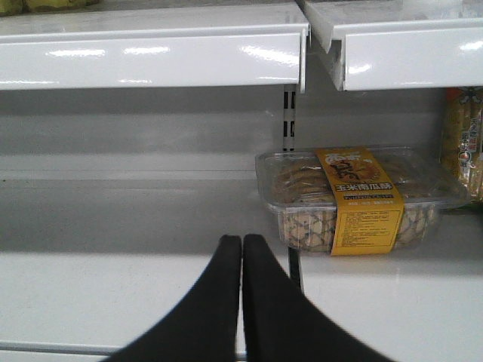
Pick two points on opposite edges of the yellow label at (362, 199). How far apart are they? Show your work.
Physical size ≈ 7.1 cm
Edge pixels: (336, 203), (398, 194)
Size in the image = √((398 - 336)² + (203 - 194)²) = 63 px
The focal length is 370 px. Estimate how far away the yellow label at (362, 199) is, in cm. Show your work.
Depth = focal length · physical size / size in the image = 370 · 7.1 / 63 = 41.7 cm
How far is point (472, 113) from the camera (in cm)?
49.8
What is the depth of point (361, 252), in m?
0.448
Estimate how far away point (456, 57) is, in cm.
18.4
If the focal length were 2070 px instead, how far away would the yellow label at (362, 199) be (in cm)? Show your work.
Depth = focal length · physical size / size in the image = 2070 · 7.1 / 63 = 233.3 cm
